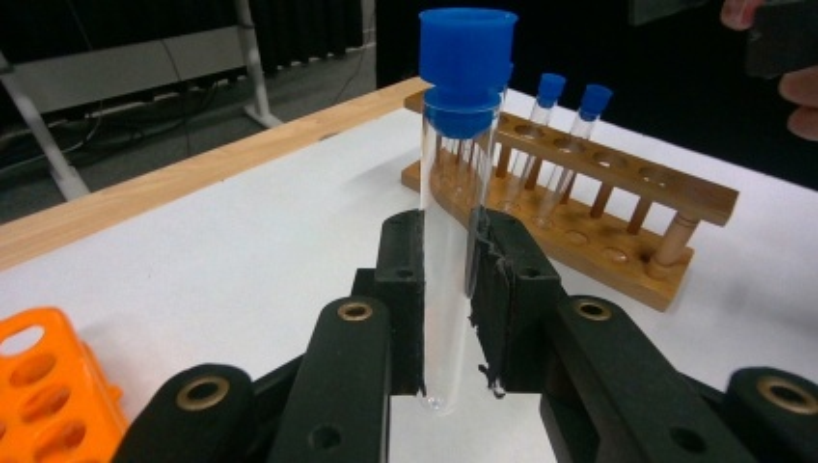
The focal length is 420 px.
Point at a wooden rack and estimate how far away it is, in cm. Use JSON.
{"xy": [637, 259], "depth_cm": 31.0}
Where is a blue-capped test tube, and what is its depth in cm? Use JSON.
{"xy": [597, 93], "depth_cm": 26.6}
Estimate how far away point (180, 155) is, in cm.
161.6
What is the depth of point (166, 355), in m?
0.251
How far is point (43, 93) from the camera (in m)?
1.301
